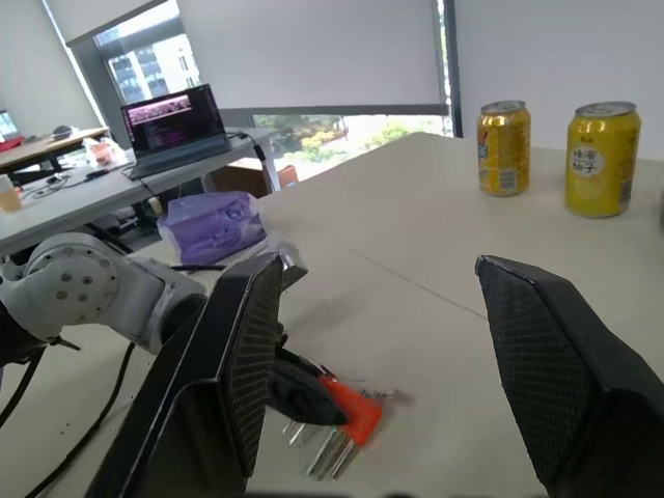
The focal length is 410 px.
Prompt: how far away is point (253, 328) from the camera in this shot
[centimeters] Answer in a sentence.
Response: The range from the camera to point (253, 328) is 7.4 centimeters.

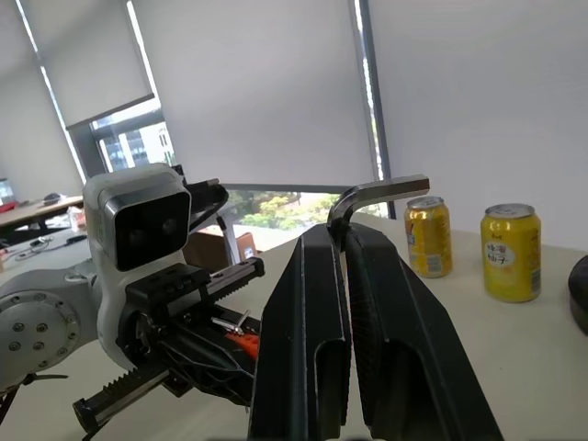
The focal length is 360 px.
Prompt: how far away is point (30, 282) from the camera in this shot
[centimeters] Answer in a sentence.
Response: The range from the camera to point (30, 282) is 23.2 centimeters.

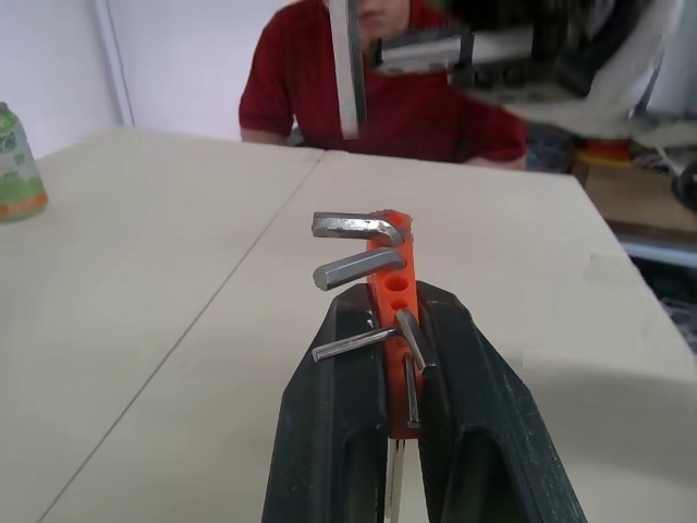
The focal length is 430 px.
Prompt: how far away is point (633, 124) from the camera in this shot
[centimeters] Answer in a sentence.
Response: The range from the camera to point (633, 124) is 17.4 centimeters.

